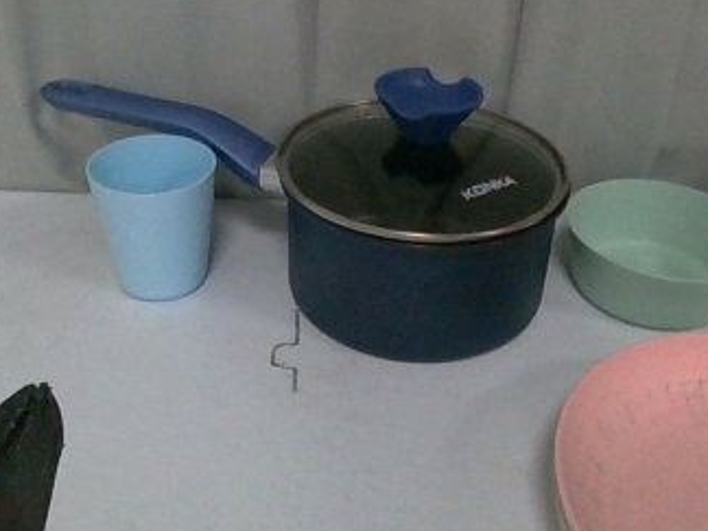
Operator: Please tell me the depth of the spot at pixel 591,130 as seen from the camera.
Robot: 59.6 centimeters
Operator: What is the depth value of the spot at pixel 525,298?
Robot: 51.0 centimeters
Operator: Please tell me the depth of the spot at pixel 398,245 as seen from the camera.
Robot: 45.1 centimeters
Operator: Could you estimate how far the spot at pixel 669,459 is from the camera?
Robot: 44.0 centimeters
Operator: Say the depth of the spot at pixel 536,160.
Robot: 51.9 centimeters
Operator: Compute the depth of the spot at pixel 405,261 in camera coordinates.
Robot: 45.7 centimeters
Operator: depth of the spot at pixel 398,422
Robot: 46.4 centimeters
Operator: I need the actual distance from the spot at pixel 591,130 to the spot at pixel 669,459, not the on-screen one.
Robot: 24.4 centimeters
